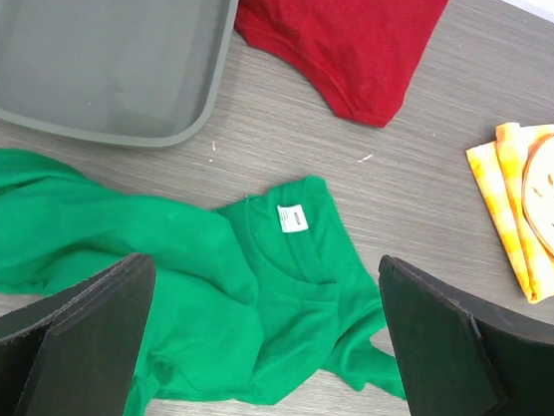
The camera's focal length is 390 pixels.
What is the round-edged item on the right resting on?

A checked cloth.

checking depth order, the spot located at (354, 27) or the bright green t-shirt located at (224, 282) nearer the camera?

The bright green t-shirt, it seems.

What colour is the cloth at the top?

The cloth at the top is red.

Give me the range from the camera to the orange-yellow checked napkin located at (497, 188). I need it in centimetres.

Roughly 51.1 centimeters.

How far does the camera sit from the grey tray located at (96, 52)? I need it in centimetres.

Maybe 42.2 centimeters.

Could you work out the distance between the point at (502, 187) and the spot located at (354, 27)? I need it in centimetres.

Best guess: 28.1 centimeters.

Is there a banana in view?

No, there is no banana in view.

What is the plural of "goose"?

The plural of "goose" is "geese".

